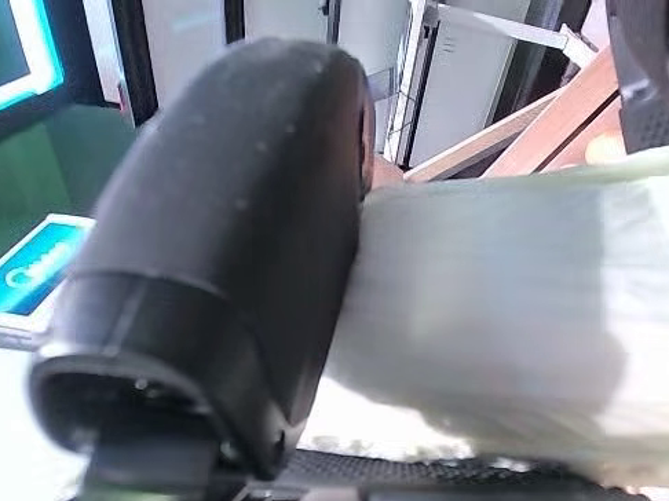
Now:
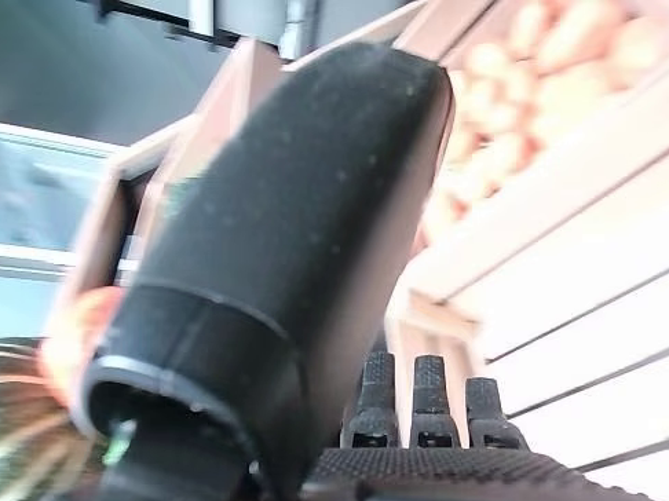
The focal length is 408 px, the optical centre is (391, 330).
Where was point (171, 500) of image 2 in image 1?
on the gripper
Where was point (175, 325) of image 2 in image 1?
on the gripper
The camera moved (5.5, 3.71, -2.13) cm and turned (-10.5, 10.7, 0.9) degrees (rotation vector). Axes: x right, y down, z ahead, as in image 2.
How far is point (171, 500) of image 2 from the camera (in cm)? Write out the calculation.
Match in image 1: it moves with the camera, so can't triangulate
Depth by eye ≈ 5.3 cm
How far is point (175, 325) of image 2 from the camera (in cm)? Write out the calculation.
Match in image 1: it moves with the camera, so can't triangulate
Depth by eye ≈ 5.4 cm
